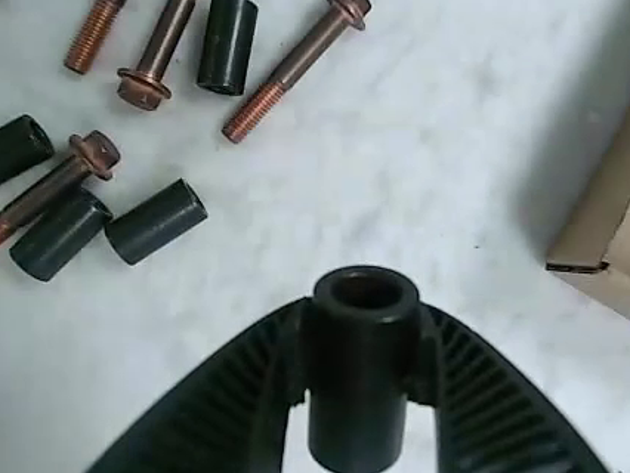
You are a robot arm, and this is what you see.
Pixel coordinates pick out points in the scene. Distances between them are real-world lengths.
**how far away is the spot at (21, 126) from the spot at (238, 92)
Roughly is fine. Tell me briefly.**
About 7 cm.

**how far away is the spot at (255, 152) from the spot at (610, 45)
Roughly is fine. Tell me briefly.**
About 15 cm.

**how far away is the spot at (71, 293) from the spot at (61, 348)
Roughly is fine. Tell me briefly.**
About 2 cm.

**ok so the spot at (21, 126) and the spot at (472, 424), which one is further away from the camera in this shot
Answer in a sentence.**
My answer is the spot at (21, 126).

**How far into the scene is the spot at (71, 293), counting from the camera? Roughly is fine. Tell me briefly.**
Close to 25 cm.

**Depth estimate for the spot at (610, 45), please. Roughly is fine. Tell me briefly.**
Around 25 cm.

